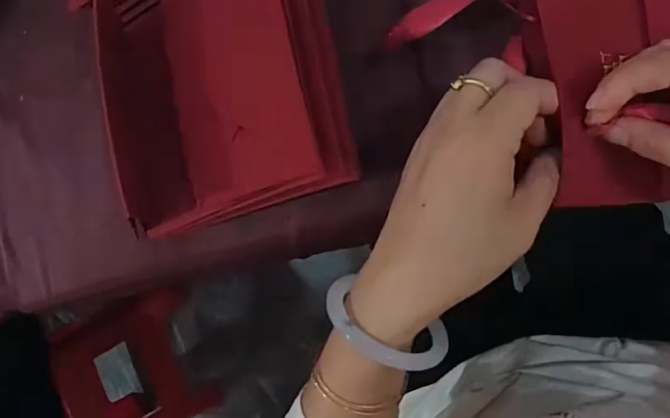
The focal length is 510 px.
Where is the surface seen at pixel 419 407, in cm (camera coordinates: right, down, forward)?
(8.0, 19.5, 46.4)

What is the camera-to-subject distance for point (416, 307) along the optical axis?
21.6 cm

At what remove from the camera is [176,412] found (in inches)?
54.04

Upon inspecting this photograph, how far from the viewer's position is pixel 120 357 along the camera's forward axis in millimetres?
1396

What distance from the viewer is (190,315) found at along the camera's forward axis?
1286 mm

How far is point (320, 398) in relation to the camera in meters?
0.28

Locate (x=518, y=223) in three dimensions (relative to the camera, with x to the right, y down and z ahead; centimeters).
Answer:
(8.1, 0.6, 21.3)

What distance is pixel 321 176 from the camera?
0.819 feet

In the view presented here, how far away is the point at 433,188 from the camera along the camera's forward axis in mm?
207

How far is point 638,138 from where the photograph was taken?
0.21 meters

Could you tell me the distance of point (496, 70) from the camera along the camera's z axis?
0.22 meters
